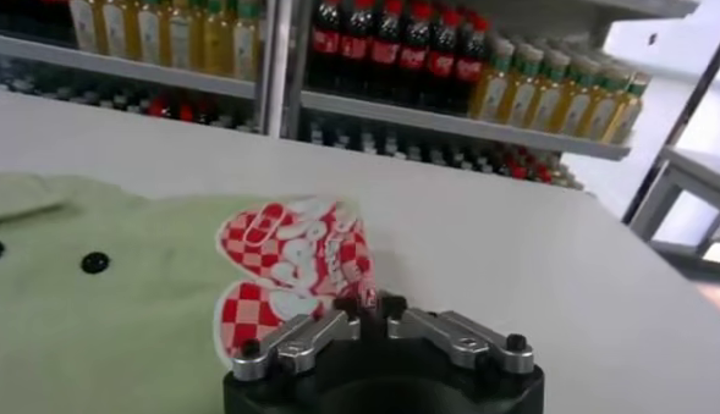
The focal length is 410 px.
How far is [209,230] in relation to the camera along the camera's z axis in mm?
285

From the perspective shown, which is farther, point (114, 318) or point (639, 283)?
point (639, 283)

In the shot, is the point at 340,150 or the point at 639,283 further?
the point at 340,150

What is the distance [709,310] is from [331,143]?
3.176 feet

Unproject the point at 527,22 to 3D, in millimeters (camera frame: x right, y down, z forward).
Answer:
(519, -571, 1260)

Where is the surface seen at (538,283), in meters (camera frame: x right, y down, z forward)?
(0.148, 0.064, 0.335)

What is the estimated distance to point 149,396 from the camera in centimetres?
18.4

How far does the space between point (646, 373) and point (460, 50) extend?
2.848 ft

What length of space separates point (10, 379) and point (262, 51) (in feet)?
2.618

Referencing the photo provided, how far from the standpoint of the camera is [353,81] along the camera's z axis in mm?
1010

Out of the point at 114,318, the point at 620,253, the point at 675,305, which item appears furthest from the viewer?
the point at 620,253

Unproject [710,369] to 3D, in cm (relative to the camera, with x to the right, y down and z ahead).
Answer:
(24.6, 11.4, 27.9)

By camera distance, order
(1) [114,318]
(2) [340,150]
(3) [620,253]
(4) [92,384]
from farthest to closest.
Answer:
1. (2) [340,150]
2. (3) [620,253]
3. (1) [114,318]
4. (4) [92,384]

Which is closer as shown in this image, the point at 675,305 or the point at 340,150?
the point at 675,305

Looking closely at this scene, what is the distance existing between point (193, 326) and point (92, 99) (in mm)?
1155

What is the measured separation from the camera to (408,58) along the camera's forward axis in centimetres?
97.7

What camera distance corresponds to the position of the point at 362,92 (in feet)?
3.367

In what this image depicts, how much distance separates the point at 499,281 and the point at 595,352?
0.269 feet

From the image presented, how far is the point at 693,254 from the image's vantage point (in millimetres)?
2044

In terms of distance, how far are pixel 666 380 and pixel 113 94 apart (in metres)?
1.364

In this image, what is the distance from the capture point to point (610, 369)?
10.32 inches

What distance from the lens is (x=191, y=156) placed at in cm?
41.7

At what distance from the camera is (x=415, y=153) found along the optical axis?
46.99 inches
